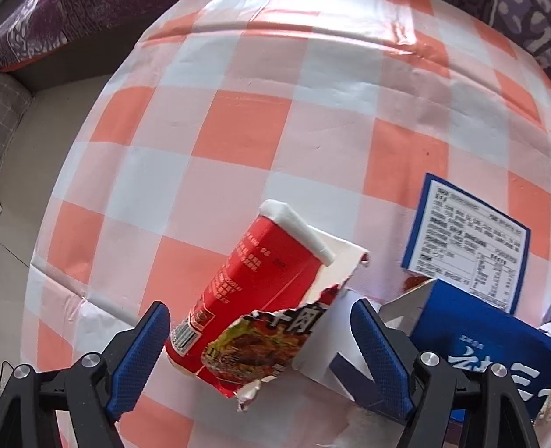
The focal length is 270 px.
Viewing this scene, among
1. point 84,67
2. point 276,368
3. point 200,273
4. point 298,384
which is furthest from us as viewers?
point 84,67

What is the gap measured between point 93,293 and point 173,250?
75mm

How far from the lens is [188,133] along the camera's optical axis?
0.173 metres

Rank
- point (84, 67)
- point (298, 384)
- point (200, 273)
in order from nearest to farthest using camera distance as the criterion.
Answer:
1. point (298, 384)
2. point (200, 273)
3. point (84, 67)

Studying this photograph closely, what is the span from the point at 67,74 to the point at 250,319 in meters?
0.951

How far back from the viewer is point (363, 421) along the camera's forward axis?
117 millimetres

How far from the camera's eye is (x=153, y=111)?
0.182m

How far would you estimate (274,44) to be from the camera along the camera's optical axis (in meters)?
0.176

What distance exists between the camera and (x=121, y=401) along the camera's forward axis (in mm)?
56

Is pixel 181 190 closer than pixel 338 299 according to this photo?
No

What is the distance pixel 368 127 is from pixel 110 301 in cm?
20.8

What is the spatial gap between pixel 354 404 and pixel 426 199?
121 mm

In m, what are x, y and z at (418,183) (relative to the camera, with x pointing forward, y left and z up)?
(0.148, -0.088, 0.025)

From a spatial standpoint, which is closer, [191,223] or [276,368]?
[276,368]

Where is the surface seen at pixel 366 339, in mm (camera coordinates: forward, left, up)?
(94, -36, -44)

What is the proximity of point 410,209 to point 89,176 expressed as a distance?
234mm

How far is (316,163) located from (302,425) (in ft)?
0.514

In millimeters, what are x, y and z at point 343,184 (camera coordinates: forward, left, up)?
(154, -40, 23)

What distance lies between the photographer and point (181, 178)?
167 mm

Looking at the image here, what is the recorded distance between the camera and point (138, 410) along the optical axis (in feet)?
0.444

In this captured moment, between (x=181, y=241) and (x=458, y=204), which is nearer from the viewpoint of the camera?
(x=458, y=204)

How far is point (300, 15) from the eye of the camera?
182 mm

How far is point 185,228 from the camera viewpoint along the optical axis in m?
0.160
